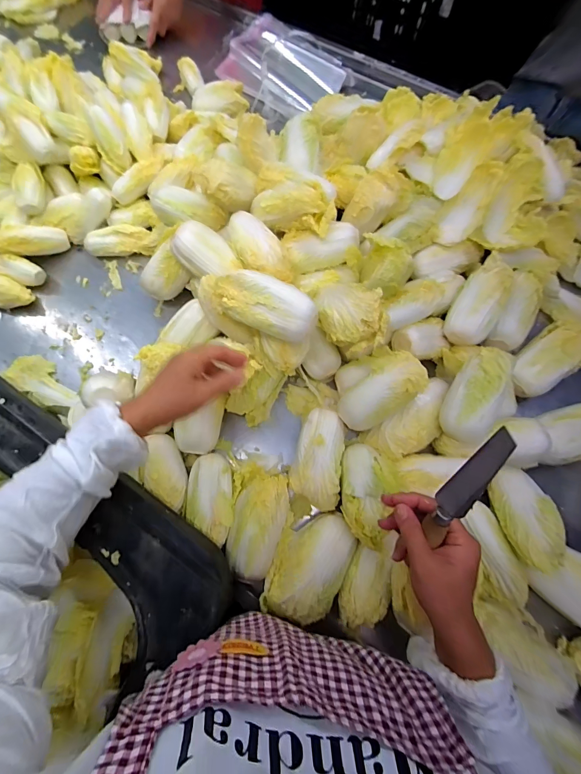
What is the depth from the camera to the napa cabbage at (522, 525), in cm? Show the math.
Edge pixels: (502, 468), (556, 568)
Actual span across the view: about 15.6 cm
Span in the image = sqrt((556 - 502)^2 + (568 - 468)^2) = 114 px
Focal length: about 330 px
Distance from the camera = focal length * actual span / span in the image = 330 * 15.6 / 114 = 45.2 cm
